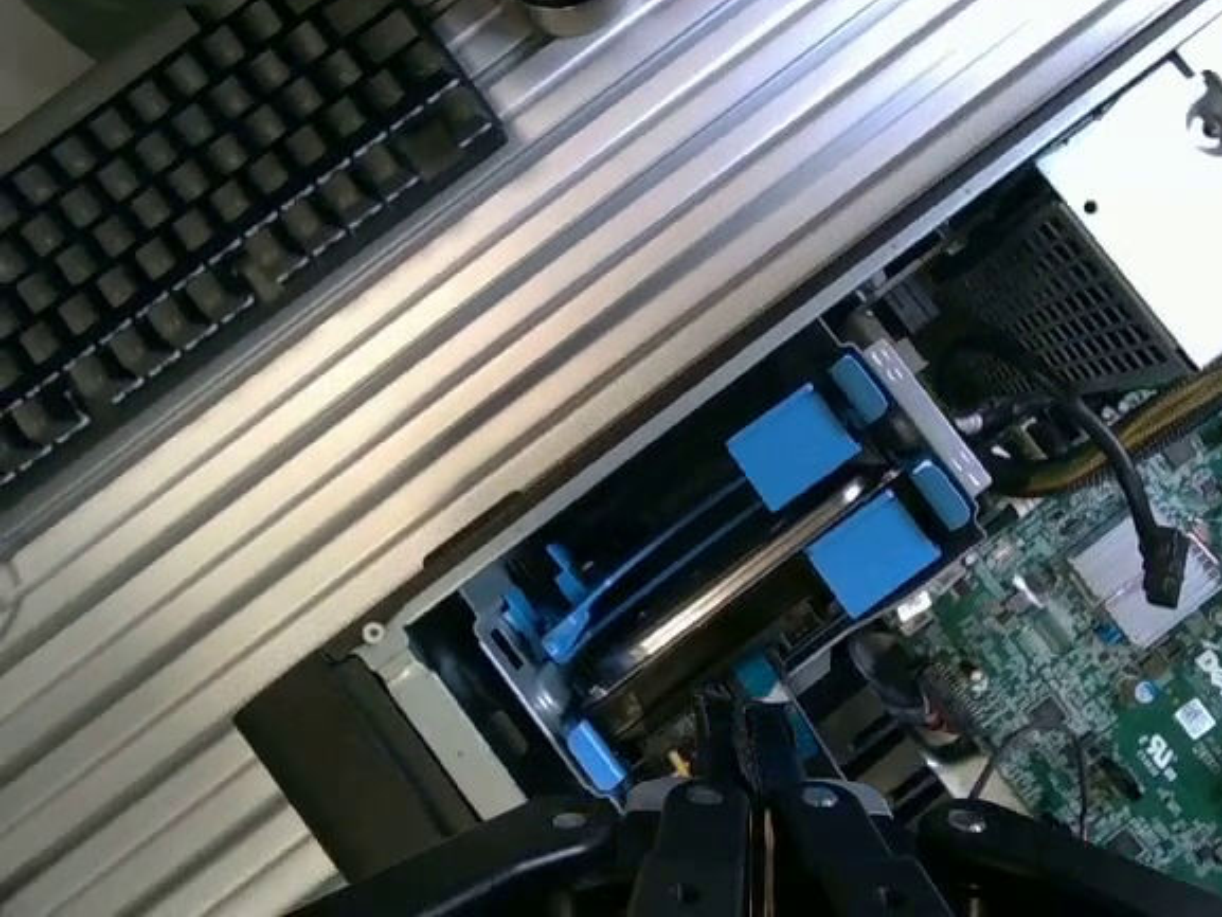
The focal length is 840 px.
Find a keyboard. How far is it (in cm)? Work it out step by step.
Position in the image: (303, 113)
Edges: (93, 102), (259, 325)
Size in pixels = sqrt((259 - 93)^2 + (325 - 102)^2) = 278 px
Real size: about 11.2 cm
Depth = focal length * real size / size in pixels = 840 * 11.2 / 278 = 33.8 cm
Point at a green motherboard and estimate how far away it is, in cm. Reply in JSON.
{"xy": [1028, 640], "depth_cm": 33.4}
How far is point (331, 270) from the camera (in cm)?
36.2
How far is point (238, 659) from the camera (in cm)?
36.4
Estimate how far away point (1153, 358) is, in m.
0.203
